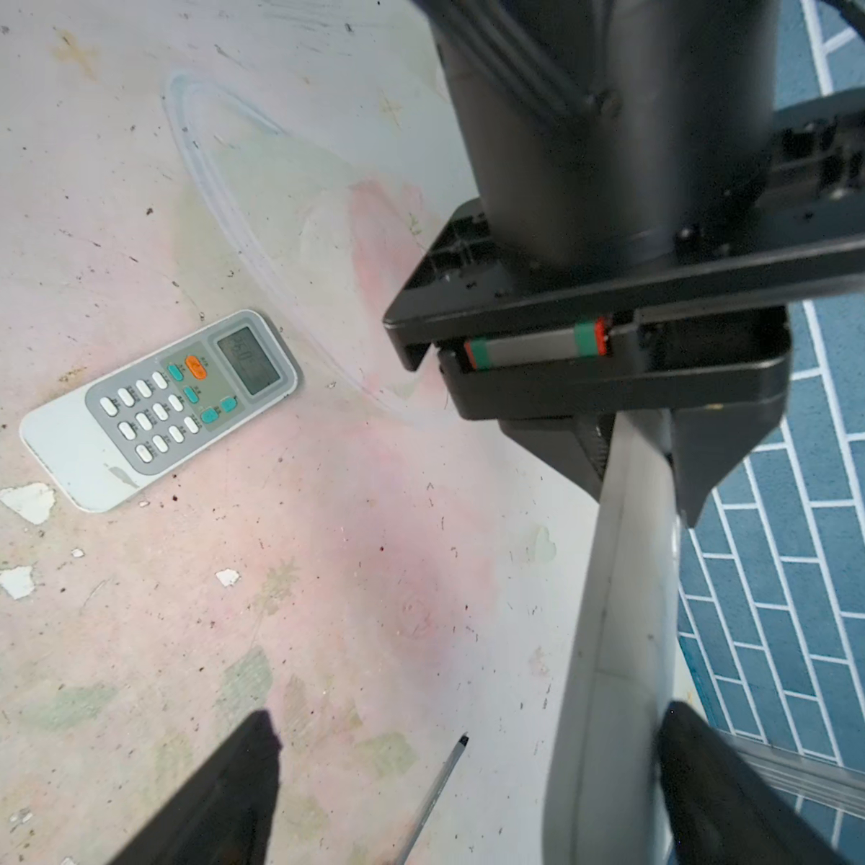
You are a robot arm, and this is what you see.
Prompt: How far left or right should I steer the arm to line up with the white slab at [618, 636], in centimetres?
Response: right 3.1

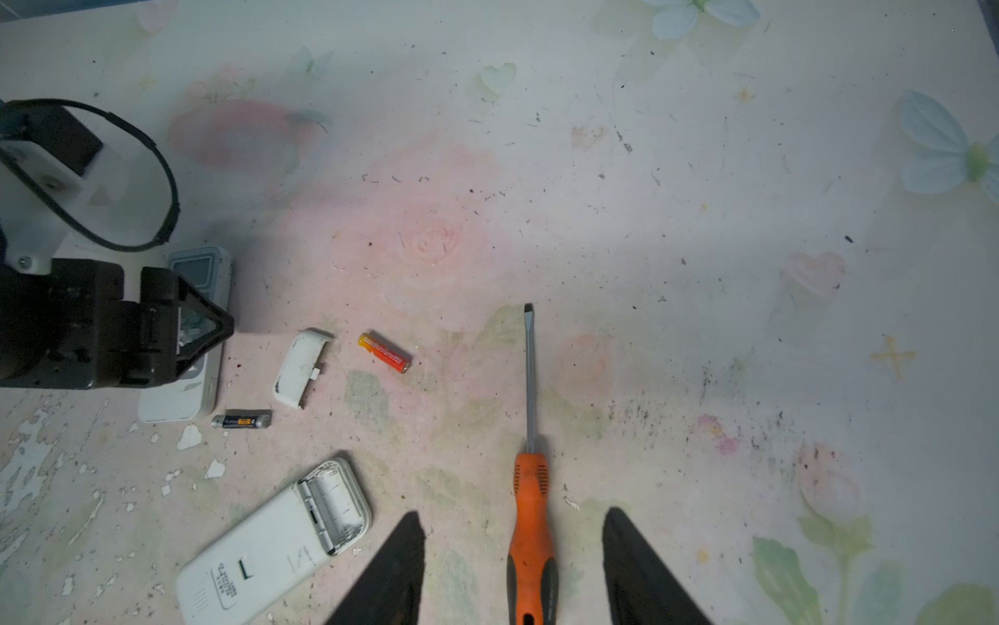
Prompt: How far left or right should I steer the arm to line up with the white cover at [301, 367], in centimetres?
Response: left 15.6

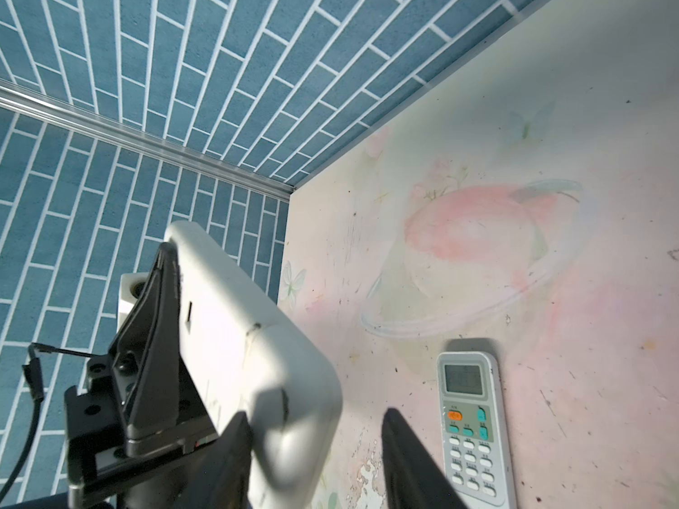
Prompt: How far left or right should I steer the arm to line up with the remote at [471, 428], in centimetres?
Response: right 13.8

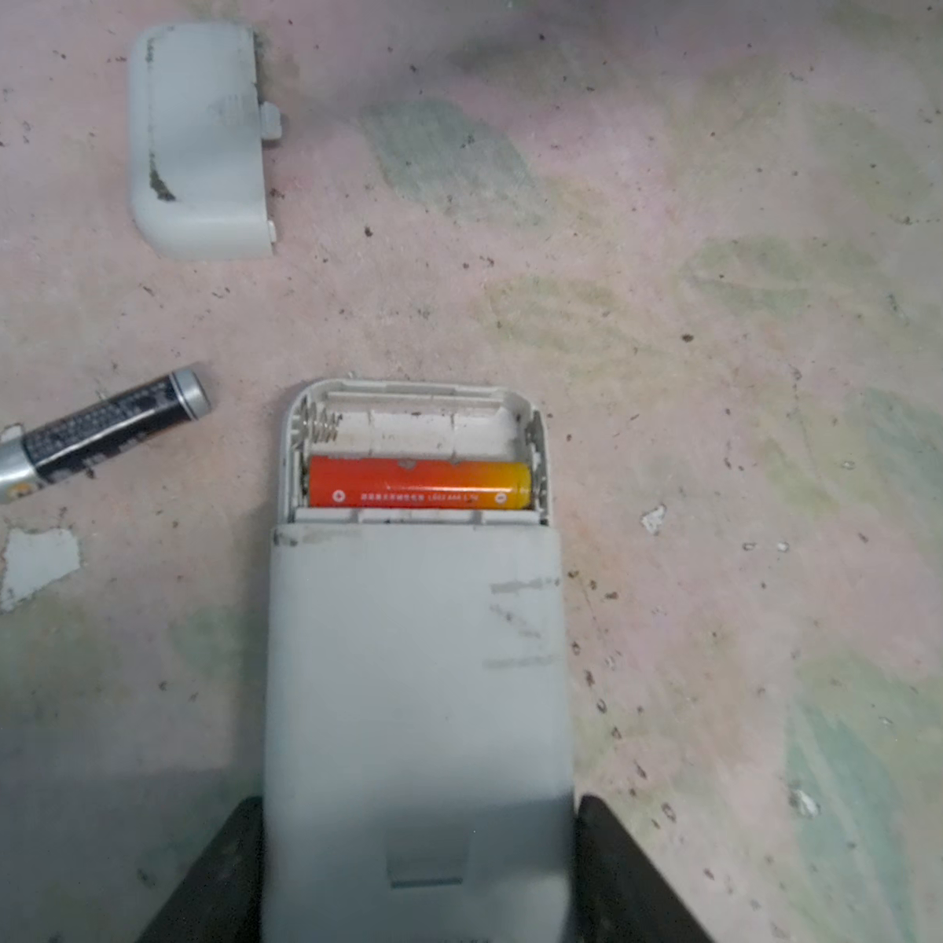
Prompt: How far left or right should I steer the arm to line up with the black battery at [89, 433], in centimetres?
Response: left 6.3

